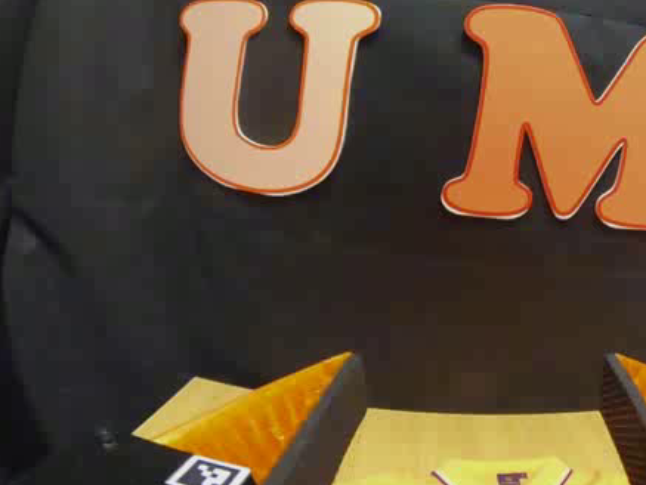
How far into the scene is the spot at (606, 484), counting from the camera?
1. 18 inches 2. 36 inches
1
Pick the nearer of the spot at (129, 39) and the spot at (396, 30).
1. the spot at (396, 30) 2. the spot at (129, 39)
1
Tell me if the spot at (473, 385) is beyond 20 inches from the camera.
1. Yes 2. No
1
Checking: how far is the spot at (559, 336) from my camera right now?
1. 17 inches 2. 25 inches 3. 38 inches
2
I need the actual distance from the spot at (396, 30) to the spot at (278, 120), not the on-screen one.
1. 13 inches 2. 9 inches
2
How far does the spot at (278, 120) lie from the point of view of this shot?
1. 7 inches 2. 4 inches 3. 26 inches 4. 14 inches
3
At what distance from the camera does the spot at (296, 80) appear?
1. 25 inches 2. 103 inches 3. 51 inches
1
